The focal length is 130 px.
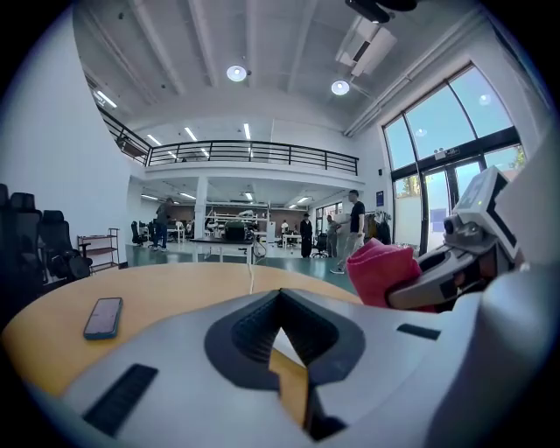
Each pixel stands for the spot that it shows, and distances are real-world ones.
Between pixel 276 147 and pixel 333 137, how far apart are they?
248.8 centimetres

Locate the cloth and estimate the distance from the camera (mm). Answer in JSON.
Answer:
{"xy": [383, 269], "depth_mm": 122}

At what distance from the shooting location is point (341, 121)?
4.460m

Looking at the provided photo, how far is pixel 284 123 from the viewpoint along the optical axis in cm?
441.8

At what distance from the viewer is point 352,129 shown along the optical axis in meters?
4.290

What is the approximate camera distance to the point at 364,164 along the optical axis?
14.045 feet

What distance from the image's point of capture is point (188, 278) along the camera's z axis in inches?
18.31

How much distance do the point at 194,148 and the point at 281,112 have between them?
11.454 ft

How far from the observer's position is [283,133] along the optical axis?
14.416 ft

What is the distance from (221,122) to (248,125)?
113.9 centimetres

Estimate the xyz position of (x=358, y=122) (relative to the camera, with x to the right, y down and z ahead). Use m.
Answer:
(2.993, -3.911, 3.839)

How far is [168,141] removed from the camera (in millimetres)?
4766

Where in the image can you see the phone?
[103,316]

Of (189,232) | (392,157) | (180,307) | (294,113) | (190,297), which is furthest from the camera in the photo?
(189,232)

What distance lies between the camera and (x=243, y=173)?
3.800 m

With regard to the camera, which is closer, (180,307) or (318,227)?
(180,307)

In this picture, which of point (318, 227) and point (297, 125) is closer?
point (297, 125)

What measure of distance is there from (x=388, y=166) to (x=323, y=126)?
2.974 meters

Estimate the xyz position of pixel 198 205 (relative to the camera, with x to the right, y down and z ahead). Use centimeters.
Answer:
(-249.7, -59.8, 367.0)
